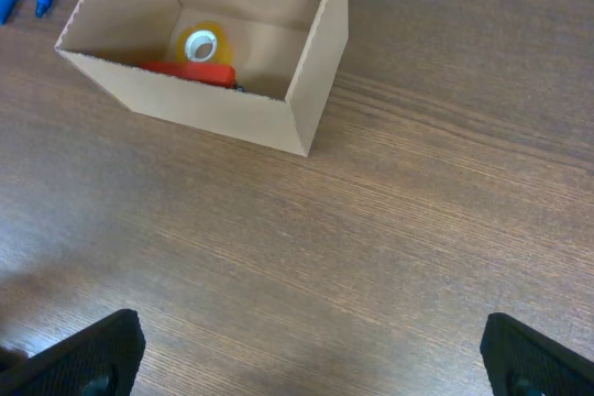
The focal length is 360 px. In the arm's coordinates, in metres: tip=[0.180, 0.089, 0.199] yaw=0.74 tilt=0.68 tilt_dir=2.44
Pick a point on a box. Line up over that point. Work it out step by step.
Box: at (286, 33)
Spot straight below the gripper: (339, 301)
Gap right in the image ≈ -0.052 m
Gap up in the image ≈ 0.266 m
Image right, in the arm's axes = (cos(yaw), sin(yaw)) = (cos(0.74), sin(0.74)) = (0.738, 0.674)
Image up, in the arm's axes = (-sin(yaw), cos(yaw)) = (-0.674, 0.738)
Move = gap right × image right + gap up × image up = -0.052 × (0.738, 0.674) + 0.266 × (-0.674, 0.738) = (-0.218, 0.161) m
New position = tip + move = (0.180, 0.089) + (-0.218, 0.161) = (-0.038, 0.250) m
Distance to move = √((-0.218)² + 0.161²) = 0.271 m
Lined up already (within 0.02 m)? 0.271 ≥ 0.02, so no
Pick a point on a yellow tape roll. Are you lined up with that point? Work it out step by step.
Yellow tape roll: at (222, 48)
Spot straight below the gripper: (339, 301)
Gap right in the image ≈ -0.117 m
Gap up in the image ≈ 0.247 m
Image right, in the arm's axes = (cos(yaw), sin(yaw)) = (cos(0.74), sin(0.74)) = (0.738, 0.674)
Image up, in the arm's axes = (-sin(yaw), cos(yaw)) = (-0.674, 0.738)
Move = gap right × image right + gap up × image up = -0.117 × (0.738, 0.674) + 0.247 × (-0.674, 0.738) = (-0.253, 0.103) m
New position = tip + move = (0.180, 0.089) + (-0.253, 0.103) = (-0.073, 0.192) m
Distance to move = √((-0.253)² + 0.103²) = 0.273 m
Lined up (within 0.02 m)? 0.273 ≥ 0.02, so no
